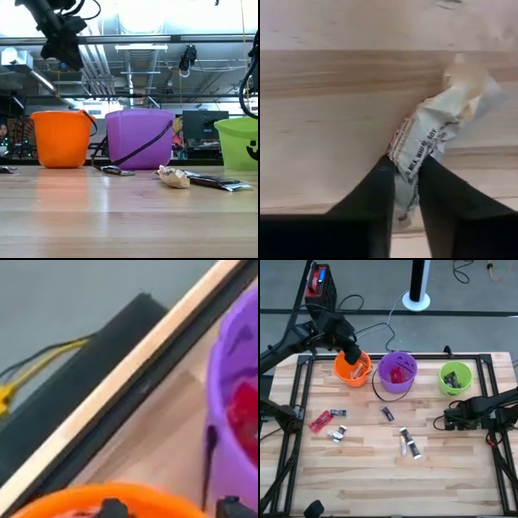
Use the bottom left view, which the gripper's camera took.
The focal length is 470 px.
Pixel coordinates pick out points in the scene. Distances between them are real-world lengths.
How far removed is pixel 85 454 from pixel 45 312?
1.20 meters

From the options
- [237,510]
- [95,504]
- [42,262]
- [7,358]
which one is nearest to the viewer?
[237,510]

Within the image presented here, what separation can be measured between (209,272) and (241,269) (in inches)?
1.29

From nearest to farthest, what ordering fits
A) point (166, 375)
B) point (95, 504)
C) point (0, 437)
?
point (95, 504) → point (166, 375) → point (0, 437)

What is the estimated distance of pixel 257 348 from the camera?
1.217 feet

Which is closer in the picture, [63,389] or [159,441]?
[159,441]

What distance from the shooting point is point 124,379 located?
1.366 ft

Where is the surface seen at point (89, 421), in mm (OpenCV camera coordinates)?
(-34, 28, 397)

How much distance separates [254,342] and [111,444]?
0.15 meters

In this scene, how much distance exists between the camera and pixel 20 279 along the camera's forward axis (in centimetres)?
158.7

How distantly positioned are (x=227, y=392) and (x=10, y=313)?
124.6cm

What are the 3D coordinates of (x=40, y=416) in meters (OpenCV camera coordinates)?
(-0.152, 0.049, 0.805)

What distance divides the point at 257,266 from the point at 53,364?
3.331ft

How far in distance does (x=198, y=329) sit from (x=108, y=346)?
1.447 ft

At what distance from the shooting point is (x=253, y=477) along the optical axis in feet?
0.82

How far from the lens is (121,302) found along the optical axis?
5.035 feet

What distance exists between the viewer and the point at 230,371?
36.7 centimetres

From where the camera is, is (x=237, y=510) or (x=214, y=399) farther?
(x=214, y=399)

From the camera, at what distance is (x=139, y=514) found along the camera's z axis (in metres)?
0.26

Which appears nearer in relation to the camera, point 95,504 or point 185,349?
point 95,504

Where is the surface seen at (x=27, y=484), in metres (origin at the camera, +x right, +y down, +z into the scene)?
(-0.081, 0.077, 0.369)

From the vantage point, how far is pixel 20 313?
4.984 ft

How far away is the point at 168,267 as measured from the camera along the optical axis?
1.60m
